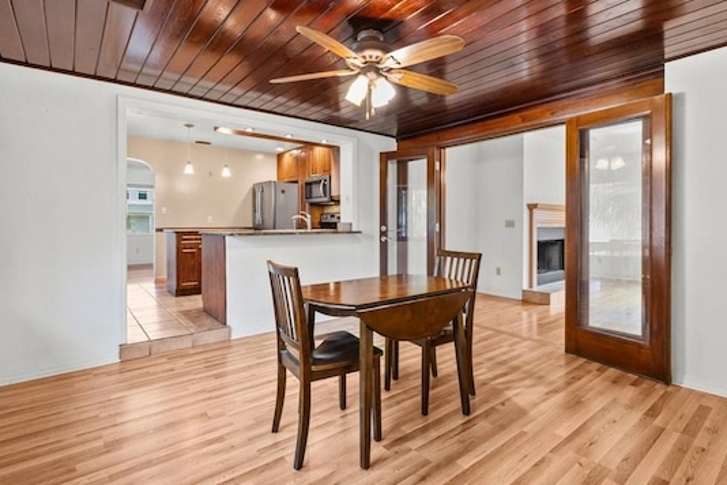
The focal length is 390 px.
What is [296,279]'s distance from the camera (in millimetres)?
1810

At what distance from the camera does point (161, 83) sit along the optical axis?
10.5 feet

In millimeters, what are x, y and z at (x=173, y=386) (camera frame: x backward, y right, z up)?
(-2769, -1300, -980)

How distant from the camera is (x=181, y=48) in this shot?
2520 mm

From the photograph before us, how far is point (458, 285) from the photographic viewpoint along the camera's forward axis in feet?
7.87

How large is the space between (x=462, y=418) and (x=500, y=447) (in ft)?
1.02

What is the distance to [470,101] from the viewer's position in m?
3.56

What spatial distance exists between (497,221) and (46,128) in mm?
5225

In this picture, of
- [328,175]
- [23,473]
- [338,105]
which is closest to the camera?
[23,473]

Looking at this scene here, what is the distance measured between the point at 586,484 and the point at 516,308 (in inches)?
135

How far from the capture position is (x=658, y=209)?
2664 mm

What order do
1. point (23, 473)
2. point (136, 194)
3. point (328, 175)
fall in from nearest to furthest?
point (23, 473) → point (328, 175) → point (136, 194)

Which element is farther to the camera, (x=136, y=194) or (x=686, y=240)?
(x=136, y=194)

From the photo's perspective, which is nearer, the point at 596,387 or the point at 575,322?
the point at 596,387

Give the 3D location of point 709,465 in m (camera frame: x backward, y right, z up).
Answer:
(-1.84, 1.62, -1.04)

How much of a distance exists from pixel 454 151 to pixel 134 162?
6.59 metres

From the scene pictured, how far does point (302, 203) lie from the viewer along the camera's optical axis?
21.5ft

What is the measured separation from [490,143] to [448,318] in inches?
172

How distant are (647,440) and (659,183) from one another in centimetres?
166

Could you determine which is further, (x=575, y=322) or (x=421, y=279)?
(x=575, y=322)

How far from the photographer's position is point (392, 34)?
2.26 m

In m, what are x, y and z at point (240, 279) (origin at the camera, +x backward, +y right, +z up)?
(-3.84, -1.19, -0.35)

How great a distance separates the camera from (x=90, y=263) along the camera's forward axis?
3091mm
